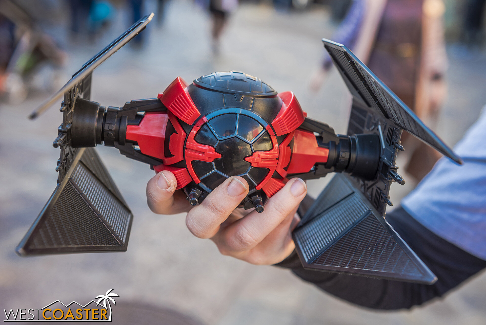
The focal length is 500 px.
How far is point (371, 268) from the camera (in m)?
0.302
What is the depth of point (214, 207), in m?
0.323
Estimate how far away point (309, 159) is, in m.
0.336
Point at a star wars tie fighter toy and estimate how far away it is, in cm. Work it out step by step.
Pixel: (245, 150)
Endpoints: (54, 143), (459, 160)
Size in pixels = √((459 − 54)² + (160 − 143)²) = 405 px
True size ≈ 26.0 cm
Depth = focal length × true size ÷ size in pixels = 500 × 26.0 ÷ 405 = 32.1 cm
